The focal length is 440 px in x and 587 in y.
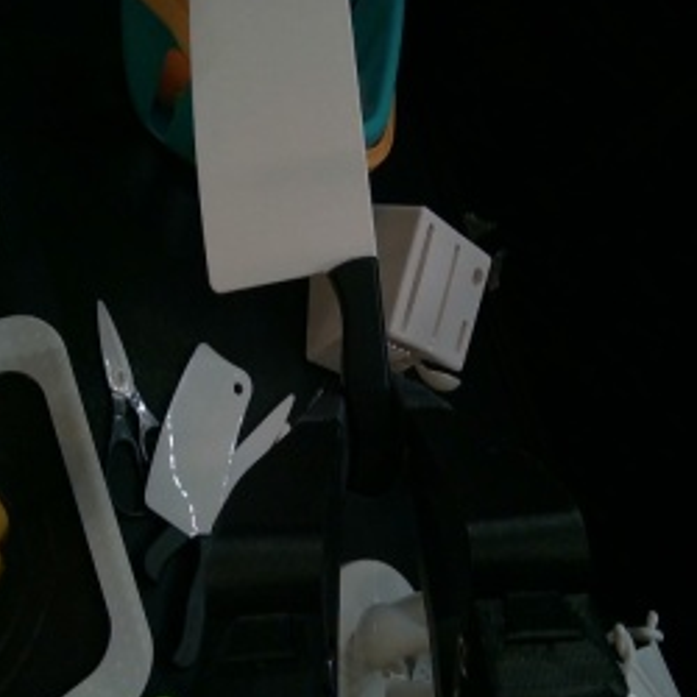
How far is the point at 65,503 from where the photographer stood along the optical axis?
209mm

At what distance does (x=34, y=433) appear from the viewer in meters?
0.209

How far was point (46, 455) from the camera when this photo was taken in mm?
209

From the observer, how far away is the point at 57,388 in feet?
0.713

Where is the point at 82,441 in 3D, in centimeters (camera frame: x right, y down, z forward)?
(-13.3, 3.5, 21.8)

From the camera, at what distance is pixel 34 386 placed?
0.699ft

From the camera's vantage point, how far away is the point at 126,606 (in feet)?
0.696

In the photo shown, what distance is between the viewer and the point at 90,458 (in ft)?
0.715

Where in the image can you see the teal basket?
[163,26]

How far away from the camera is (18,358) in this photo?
21.0cm

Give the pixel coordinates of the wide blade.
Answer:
[280, 146]
